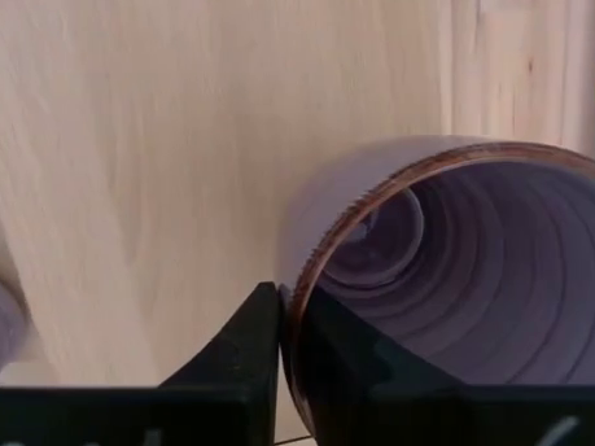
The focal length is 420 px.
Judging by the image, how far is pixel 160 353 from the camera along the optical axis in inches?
7.55

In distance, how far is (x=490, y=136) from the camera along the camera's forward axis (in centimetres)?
36.5

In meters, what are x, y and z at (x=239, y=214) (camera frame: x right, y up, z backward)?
(-0.026, 0.004, -0.186)

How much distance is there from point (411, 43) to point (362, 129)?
4.1 centimetres

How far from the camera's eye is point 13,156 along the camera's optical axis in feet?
0.522

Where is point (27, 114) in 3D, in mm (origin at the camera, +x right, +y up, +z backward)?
(-108, 43, -158)

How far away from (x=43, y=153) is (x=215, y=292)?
0.094 m

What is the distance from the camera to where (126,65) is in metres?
0.163

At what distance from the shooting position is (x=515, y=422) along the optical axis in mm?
38

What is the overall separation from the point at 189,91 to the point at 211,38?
0.90 inches

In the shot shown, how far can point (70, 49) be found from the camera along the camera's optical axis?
0.157 metres

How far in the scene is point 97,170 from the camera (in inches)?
6.63

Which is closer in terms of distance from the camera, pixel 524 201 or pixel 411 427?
pixel 411 427

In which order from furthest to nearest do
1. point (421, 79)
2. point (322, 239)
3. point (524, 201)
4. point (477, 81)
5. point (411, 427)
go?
point (477, 81)
point (421, 79)
point (524, 201)
point (322, 239)
point (411, 427)

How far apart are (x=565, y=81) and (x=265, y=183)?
31.1 cm

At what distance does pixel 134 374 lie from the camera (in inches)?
7.51

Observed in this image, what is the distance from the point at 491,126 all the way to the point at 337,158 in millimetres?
228

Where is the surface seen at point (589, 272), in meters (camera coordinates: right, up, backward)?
(0.078, -0.014, -0.122)

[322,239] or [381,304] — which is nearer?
[322,239]

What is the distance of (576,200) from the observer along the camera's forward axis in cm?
11.5

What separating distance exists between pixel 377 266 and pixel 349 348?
12.4 cm

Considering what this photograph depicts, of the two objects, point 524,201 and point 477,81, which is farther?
point 477,81

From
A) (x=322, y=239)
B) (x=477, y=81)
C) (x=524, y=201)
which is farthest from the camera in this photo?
(x=477, y=81)
